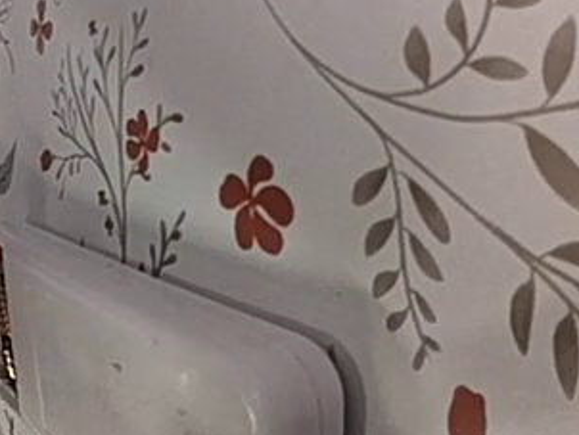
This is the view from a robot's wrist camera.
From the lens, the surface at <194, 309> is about 109 millimeters away.
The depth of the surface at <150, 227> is 131 millimeters.
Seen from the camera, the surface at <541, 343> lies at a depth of 73 millimeters.
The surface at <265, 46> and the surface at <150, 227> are 49 millimeters apart.
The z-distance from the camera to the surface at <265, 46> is 100 millimeters.
